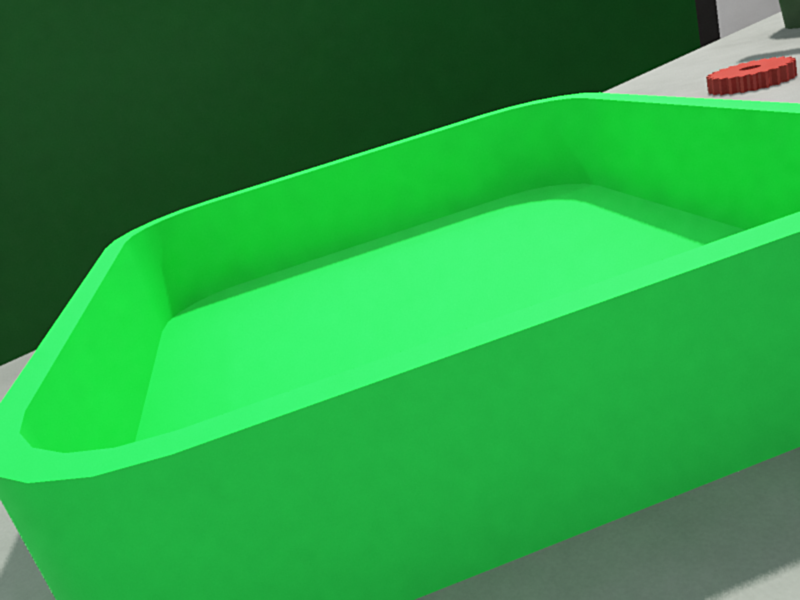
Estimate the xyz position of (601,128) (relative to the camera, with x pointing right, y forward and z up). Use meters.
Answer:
(0.083, 0.301, 0.070)

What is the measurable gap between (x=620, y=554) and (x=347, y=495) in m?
0.047

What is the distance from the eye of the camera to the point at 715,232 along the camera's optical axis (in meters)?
0.235

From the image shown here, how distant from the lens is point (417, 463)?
11.8cm

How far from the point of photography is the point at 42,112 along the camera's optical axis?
534mm

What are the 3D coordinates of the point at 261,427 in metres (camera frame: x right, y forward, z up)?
(-0.021, 0.111, -0.019)

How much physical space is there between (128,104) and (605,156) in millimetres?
410

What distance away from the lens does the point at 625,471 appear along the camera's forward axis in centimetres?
12.8

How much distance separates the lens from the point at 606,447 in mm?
126

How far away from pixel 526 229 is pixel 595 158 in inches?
2.09

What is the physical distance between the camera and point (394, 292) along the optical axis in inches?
10.40

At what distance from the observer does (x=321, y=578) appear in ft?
0.396

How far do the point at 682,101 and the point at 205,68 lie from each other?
0.460m

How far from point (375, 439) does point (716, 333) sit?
60 mm

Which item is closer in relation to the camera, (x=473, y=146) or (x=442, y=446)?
(x=442, y=446)

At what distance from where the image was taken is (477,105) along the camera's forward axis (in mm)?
804

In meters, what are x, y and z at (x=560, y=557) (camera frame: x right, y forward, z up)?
(0.028, 0.126, -0.044)

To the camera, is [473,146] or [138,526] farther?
[473,146]

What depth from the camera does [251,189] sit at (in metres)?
0.320
